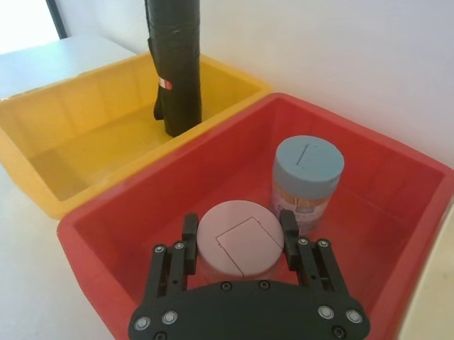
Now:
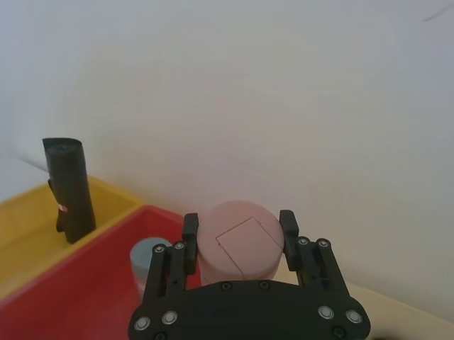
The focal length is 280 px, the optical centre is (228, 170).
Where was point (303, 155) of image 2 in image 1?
out of view
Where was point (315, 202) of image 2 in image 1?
out of view
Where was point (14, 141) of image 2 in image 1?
[100, 13]
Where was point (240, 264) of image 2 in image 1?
moved
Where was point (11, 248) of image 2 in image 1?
[104, 133]
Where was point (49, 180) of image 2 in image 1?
[149, 40]
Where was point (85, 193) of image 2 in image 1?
[195, 66]
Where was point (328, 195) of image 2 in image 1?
out of view
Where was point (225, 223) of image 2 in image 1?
moved
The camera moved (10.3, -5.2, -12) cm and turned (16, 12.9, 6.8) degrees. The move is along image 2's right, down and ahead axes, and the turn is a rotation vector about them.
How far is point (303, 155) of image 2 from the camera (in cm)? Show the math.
Match in image 1: out of view, so can't triangulate
Estimated depth ≈ 31.5 cm
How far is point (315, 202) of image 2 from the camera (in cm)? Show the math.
Match in image 1: out of view, so can't triangulate
Estimated depth ≈ 33.2 cm
